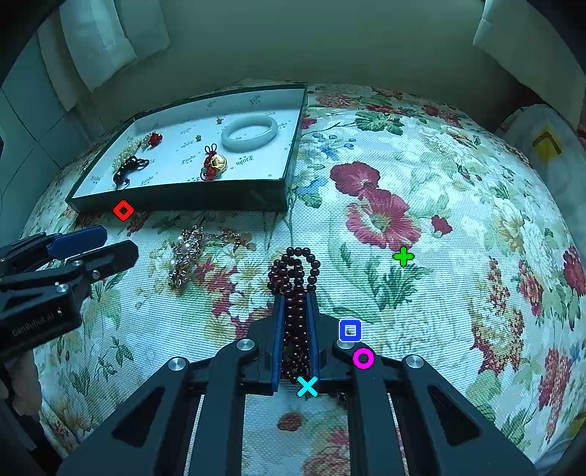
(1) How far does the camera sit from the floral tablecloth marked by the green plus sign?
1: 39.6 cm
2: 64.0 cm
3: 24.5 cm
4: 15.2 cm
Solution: 4
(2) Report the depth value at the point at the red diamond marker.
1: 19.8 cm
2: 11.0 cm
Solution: 1
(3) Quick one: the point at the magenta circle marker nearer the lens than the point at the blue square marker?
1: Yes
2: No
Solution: 1
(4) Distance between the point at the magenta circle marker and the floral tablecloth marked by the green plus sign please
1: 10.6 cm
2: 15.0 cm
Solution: 1
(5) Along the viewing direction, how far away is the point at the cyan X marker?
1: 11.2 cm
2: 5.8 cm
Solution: 1
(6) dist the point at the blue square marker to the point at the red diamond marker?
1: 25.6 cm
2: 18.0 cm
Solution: 1
